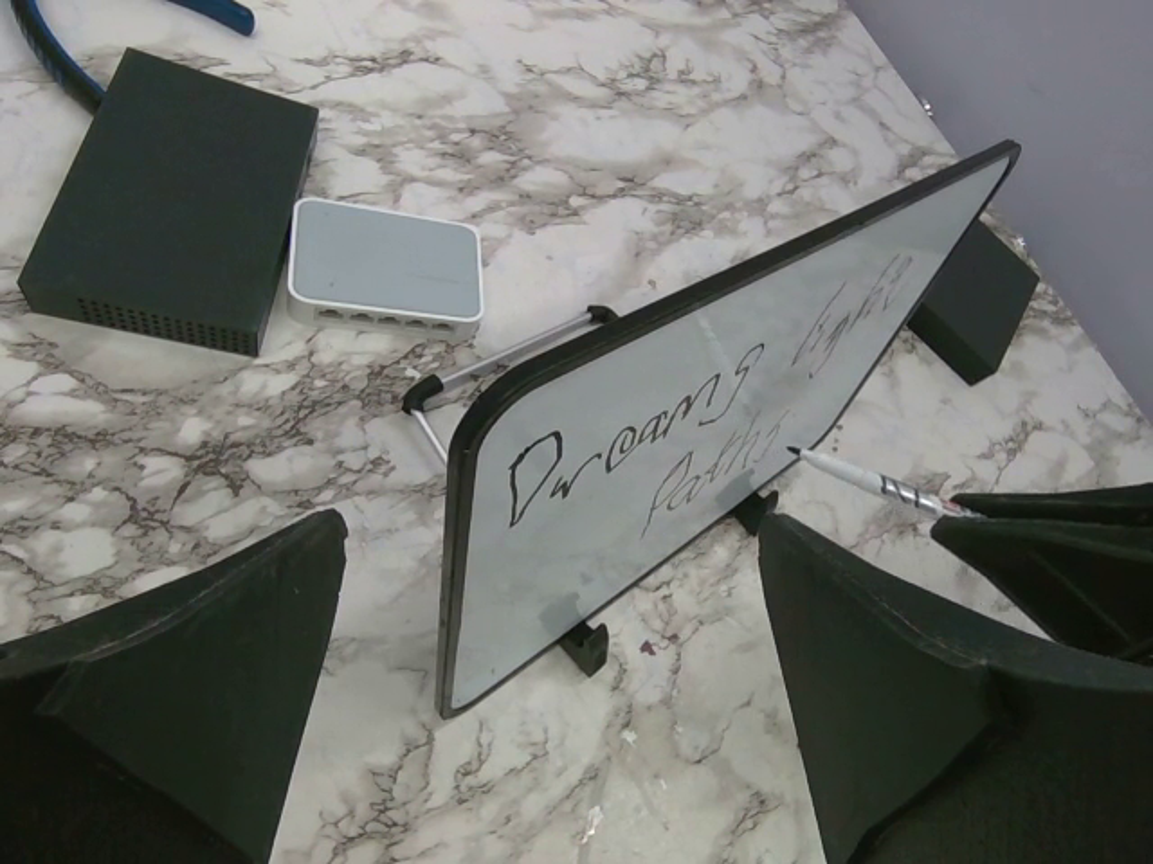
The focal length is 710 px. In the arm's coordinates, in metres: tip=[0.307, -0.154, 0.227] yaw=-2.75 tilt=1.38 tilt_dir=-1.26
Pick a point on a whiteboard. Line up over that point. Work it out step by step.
Whiteboard: at (618, 441)
Going straight down, the gripper lands at: (448, 635)
Gap right in the image ≈ 0.035 m
Gap up in the image ≈ 0.049 m
Image right, in the arm's axes = (cos(yaw), sin(yaw)) = (cos(-2.75), sin(-2.75)) = (-0.924, -0.382)
Image up, in the arm's axes = (-sin(yaw), cos(yaw)) = (0.382, -0.924)
Move = gap right × image right + gap up × image up = 0.035 × (-0.924, -0.382) + 0.049 × (0.382, -0.924) = (-0.014, -0.059) m
New position = tip + move = (0.307, -0.154) + (-0.014, -0.059) = (0.293, -0.213) m
Length of the move = √((-0.014)² + (-0.059)²) = 0.061 m
Lined up before the move (within 0.02 m)? 0.061 ≥ 0.02, so no
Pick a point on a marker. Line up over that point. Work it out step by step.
Marker: at (871, 481)
Going straight down, the gripper lands at: (448, 635)
Gap right in the image ≈ 0.182 m
Gap up in the image ≈ 0.080 m
Image right, in the arm's axes = (cos(yaw), sin(yaw)) = (cos(-2.75), sin(-2.75)) = (-0.924, -0.382)
Image up, in the arm's axes = (-sin(yaw), cos(yaw)) = (0.382, -0.924)
Move = gap right × image right + gap up × image up = 0.182 × (-0.924, -0.382) + 0.080 × (0.382, -0.924) = (-0.138, -0.143) m
New position = tip + move = (0.307, -0.154) + (-0.138, -0.143) = (0.169, -0.297) m
Length of the move = √((-0.138)² + (-0.143)²) = 0.199 m
Lined up before the move (within 0.02 m)? 0.199 ≥ 0.02, so no
